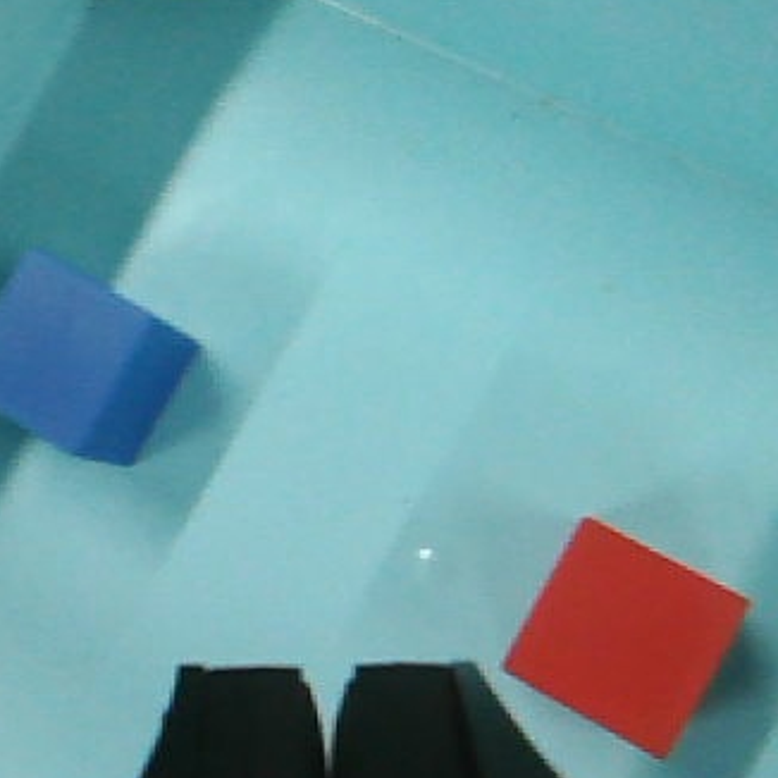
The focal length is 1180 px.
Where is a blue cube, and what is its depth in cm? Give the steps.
Pixel: (75, 356)
Edges: (34, 433), (116, 295)
Span in pixels = sqrt((116 - 34)^2 + (433 - 295)^2) = 161 px
Actual span: about 3.7 cm
Depth = focal length * actual span / span in pixels = 1180 * 3.7 / 161 = 27.1 cm
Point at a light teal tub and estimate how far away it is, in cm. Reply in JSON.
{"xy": [590, 275], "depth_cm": 28.7}
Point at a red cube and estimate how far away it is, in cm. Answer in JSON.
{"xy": [628, 631], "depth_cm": 22.7}
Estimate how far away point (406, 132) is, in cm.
30.1
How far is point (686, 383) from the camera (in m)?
0.279
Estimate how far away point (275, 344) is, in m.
0.299
